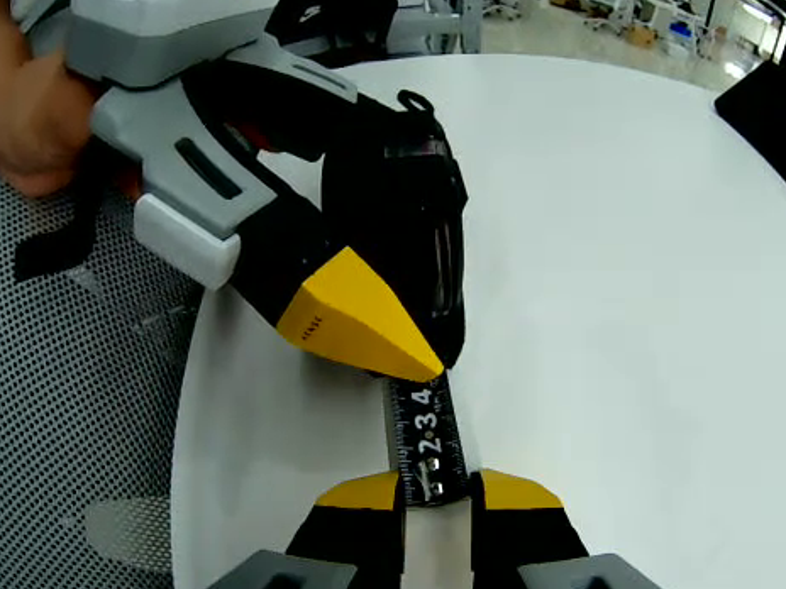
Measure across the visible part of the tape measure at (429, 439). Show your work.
Physical size ≈ 2.1 cm
Edge pixels: (396, 446), (458, 433)
Size in pixels = √((458 - 396)² + (446 - 433)²) = 63 px
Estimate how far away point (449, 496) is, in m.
0.10
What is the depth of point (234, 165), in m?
0.09
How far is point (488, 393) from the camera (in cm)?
14.6
